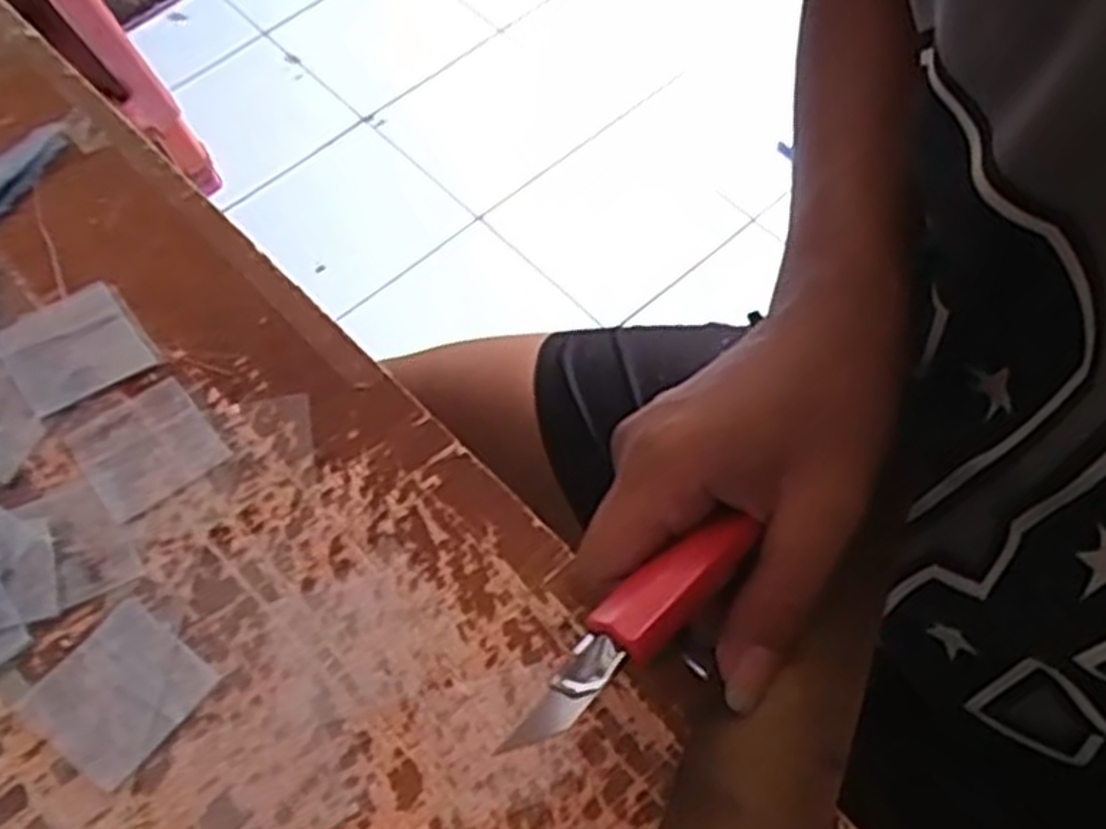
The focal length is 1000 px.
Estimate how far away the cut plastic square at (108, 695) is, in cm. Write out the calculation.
Edge pixels: (59, 754), (178, 636)
Actual size ≈ 5.4 cm
Size in the image = √((178 − 59)² + (754 − 636)²) = 168 px
Depth = focal length × actual size / size in the image = 1000 × 5.4 / 168 = 32.1 cm
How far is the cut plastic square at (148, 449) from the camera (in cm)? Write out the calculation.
Edge pixels: (90, 486), (205, 413)
Actual size ≈ 5.0 cm
Size in the image = √((205 − 90)² + (486 − 413)²) = 136 px
Depth = focal length × actual size / size in the image = 1000 × 5.0 / 136 = 36.8 cm
